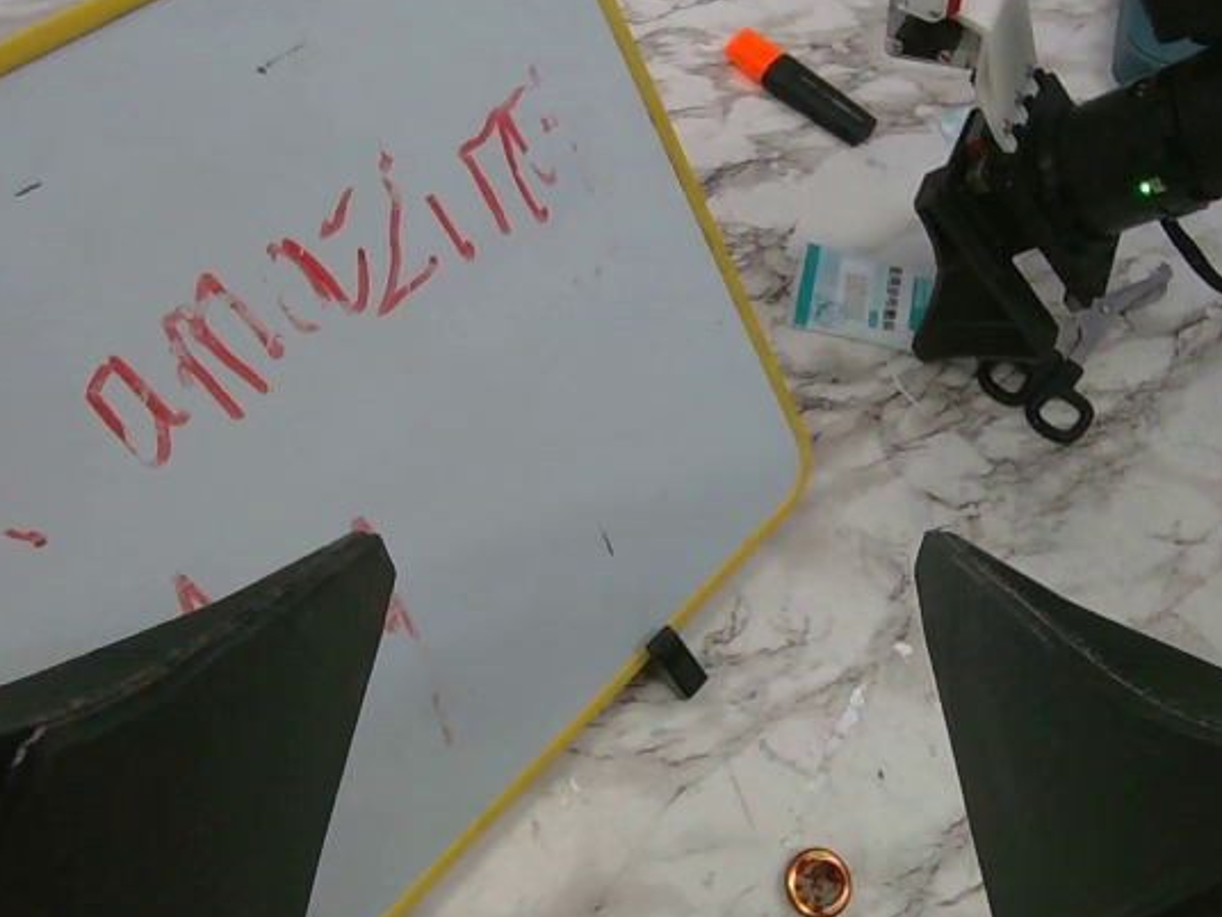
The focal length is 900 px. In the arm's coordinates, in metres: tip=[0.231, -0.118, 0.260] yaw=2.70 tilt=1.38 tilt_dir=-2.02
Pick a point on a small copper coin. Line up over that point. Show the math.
Small copper coin: pixel (819, 883)
Going straight down, the gripper lands at: (638, 782)
Error right in the picture ≈ 0.072 m
Error up in the picture ≈ -0.038 m
Picture right, in the arm's axes = (cos(yaw), sin(yaw)) = (cos(2.70), sin(2.70)) = (-0.904, 0.427)
Picture up, in the arm's axes = (-sin(yaw), cos(yaw)) = (-0.427, -0.904)
Move = error right · picture right + error up · picture up = 0.072 · (-0.904, 0.427) + (-0.038) · (-0.427, -0.904) = (-0.049, 0.065) m
New position = tip + move = (0.231, -0.118) + (-0.049, 0.065) = (0.182, -0.053) m
Length of the move = √((-0.049)² + 0.065²) = 0.081 m
Lined up before the move (within 0.02 m)? 0.081 ≥ 0.02, so no
